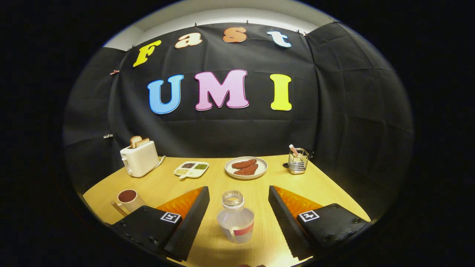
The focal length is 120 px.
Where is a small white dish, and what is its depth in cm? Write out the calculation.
Pixel: (261, 162)
Edge pixels: (225, 167), (267, 167)
Apparent size = 267 − 225 = 42 px
Real size ≈ 19.9 cm
Depth = focal length × real size / apparent size = 120 × 19.9 / 42 = 56.9 cm
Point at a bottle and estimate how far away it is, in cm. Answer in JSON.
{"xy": [235, 216], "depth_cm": 14.7}
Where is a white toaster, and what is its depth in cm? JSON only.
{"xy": [141, 157], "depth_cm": 44.1}
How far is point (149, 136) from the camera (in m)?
0.734
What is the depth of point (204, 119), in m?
0.748
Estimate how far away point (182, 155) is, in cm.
78.5
